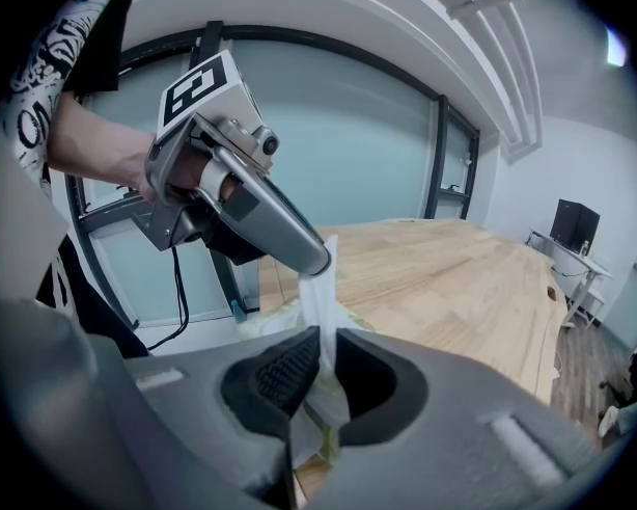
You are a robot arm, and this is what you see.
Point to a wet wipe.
325,285
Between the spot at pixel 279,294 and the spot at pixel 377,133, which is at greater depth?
spot at pixel 377,133
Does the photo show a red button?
Nope
